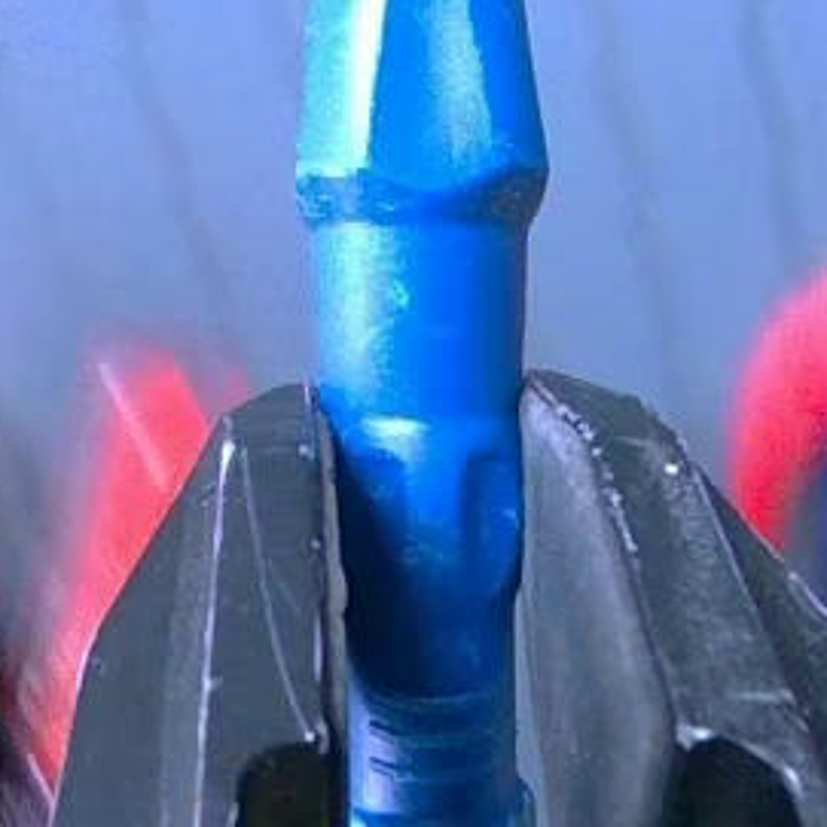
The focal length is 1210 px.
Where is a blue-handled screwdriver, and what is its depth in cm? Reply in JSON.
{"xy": [413, 224], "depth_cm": 9.3}
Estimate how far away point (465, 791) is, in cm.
10.0
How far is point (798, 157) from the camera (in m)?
0.244
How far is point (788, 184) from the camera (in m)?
0.244
